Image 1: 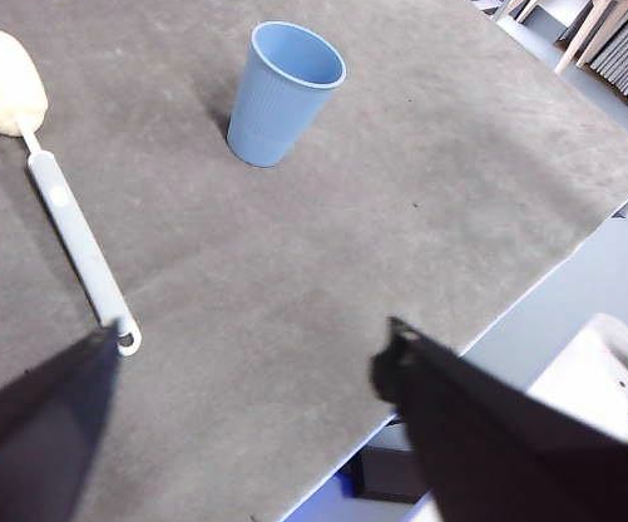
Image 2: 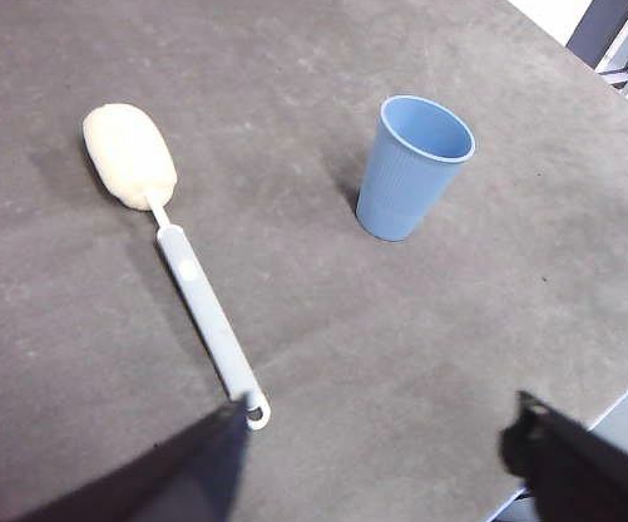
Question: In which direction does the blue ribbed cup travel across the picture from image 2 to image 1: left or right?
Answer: Left.

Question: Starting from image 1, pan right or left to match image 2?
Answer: Left.

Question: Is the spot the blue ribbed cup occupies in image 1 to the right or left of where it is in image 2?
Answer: Left.

